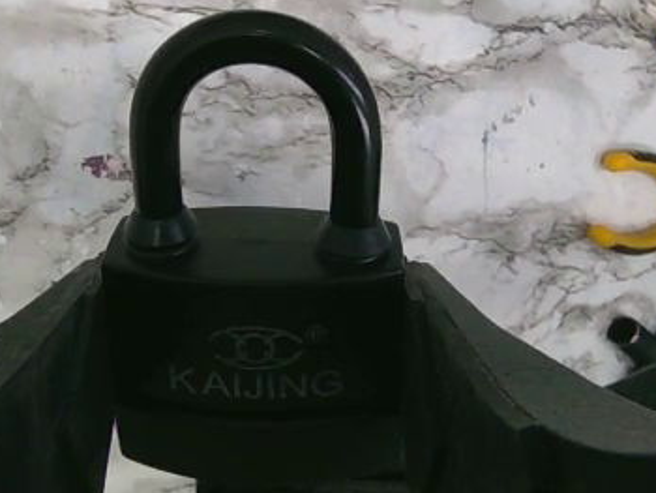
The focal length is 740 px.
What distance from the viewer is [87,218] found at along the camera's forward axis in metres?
0.289

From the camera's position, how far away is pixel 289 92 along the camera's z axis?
314 millimetres

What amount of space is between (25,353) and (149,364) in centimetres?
3.6

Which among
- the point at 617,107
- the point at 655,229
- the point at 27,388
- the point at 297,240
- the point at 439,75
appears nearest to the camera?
the point at 27,388

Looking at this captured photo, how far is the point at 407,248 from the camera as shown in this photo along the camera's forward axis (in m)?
0.371

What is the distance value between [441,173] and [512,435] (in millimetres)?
303

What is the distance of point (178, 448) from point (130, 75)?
0.602ft

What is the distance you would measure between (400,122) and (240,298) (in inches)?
9.39

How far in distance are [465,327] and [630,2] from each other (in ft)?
1.150

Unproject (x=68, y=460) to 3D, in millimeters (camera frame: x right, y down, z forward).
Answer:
(-37, 31, 107)

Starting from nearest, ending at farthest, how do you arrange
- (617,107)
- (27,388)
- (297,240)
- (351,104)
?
(27,388)
(351,104)
(297,240)
(617,107)

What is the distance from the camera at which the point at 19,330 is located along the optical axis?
0.103 meters

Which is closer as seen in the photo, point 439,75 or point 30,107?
point 30,107

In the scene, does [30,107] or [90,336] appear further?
[30,107]

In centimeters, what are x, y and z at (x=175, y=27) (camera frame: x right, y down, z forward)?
(-6.0, -8.7, 28.2)

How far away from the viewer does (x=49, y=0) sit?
257 millimetres

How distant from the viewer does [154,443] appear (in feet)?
0.446

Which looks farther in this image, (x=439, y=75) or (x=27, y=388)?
(x=439, y=75)

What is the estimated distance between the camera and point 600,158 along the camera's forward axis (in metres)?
0.417

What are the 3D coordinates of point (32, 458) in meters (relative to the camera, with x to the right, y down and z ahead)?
(-0.037, 0.026, 0.092)

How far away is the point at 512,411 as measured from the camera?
7.8cm

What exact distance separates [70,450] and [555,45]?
33.9 cm

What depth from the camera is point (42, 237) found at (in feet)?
0.928
